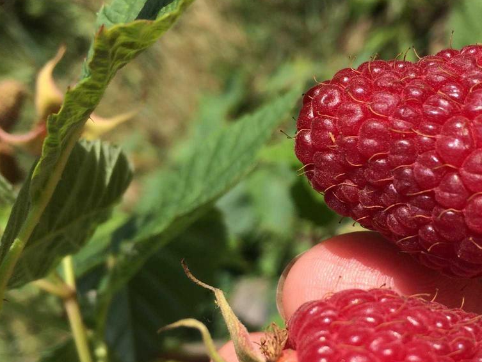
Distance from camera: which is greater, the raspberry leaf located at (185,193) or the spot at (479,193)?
raspberry leaf located at (185,193)
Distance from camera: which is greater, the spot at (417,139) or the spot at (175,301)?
spot at (175,301)
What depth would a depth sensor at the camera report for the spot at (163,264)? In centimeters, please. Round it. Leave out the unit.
17
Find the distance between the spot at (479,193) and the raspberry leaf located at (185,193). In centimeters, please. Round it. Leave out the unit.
5
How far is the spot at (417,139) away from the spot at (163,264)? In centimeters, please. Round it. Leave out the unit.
7
